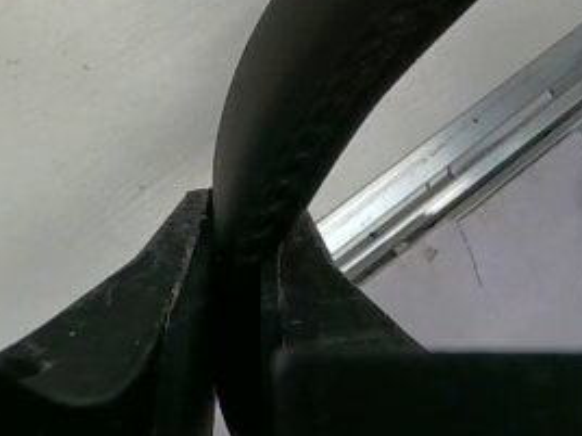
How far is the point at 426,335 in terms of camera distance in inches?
18.97

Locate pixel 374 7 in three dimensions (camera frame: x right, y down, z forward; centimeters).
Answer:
(0.9, -2.3, 9.2)

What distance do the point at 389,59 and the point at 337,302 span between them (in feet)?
0.090

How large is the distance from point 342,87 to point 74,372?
0.043 meters

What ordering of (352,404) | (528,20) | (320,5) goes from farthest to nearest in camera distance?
(528,20)
(320,5)
(352,404)

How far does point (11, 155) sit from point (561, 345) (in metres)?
0.326

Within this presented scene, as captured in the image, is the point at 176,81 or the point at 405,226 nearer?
the point at 176,81

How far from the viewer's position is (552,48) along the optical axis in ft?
1.552

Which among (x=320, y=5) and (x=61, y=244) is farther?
(x=61, y=244)

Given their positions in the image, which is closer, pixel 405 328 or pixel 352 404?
pixel 352 404

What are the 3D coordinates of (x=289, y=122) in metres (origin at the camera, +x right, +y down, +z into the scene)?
(0.000, -0.011, 0.100)

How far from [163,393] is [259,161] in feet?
0.119

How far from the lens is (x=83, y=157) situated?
41.6cm

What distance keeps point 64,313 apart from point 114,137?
0.334 meters

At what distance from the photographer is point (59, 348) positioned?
0.270 feet

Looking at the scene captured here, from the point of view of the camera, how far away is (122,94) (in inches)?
16.33

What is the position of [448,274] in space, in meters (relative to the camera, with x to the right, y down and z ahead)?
(0.086, 0.030, 0.476)

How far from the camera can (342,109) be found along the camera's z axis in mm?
98

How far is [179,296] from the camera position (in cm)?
9.7

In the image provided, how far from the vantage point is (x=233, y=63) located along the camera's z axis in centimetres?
42.6

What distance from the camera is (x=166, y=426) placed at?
0.247ft

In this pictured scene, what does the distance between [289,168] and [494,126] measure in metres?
0.391

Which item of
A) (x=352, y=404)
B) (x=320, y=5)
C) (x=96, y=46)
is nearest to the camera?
(x=352, y=404)
